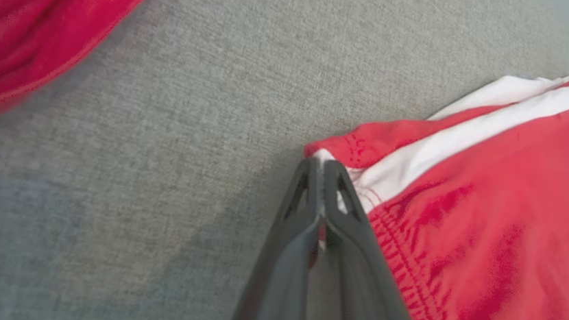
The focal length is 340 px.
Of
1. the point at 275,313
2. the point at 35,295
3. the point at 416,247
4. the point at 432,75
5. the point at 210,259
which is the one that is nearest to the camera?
the point at 275,313

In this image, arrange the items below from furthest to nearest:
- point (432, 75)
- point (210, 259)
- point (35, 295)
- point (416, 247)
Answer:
1. point (432, 75)
2. point (416, 247)
3. point (210, 259)
4. point (35, 295)

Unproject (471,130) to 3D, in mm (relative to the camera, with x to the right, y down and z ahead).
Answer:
(92, -15, 158)

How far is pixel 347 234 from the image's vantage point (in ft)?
0.26

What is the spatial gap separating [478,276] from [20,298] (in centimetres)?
18.1

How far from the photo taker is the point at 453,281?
0.15 metres

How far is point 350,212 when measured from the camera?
0.09 metres

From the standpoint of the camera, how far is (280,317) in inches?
2.47

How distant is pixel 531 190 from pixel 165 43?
0.713 ft

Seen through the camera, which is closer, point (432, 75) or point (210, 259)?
point (210, 259)

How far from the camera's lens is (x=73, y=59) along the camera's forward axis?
0.260 feet

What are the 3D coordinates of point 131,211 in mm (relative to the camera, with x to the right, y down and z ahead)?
(-43, 14, 97)

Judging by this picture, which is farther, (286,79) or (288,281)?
(286,79)

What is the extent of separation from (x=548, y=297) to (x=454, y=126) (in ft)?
0.43

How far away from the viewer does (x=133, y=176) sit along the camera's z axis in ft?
0.32

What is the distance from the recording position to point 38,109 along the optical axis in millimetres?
88

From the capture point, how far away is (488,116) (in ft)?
0.55

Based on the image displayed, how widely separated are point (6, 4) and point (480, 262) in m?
0.20

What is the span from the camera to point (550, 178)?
0.21m

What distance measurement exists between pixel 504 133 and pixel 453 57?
0.05 meters

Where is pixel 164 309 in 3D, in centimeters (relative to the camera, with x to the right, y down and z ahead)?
(-3.5, 4.3, 10.1)

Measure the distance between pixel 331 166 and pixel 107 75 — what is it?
2.67 inches

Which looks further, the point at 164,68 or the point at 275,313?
the point at 164,68
